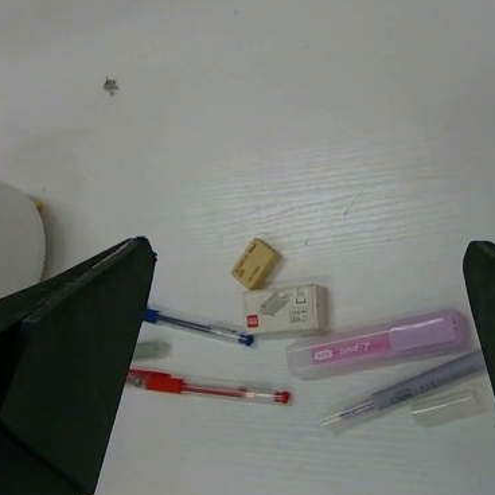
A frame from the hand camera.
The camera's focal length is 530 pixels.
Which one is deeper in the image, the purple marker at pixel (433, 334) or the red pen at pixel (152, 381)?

The red pen

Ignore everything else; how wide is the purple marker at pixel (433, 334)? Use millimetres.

23 mm

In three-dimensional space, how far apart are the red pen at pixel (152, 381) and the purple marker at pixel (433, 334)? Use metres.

0.212 m

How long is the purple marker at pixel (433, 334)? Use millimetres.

117 mm

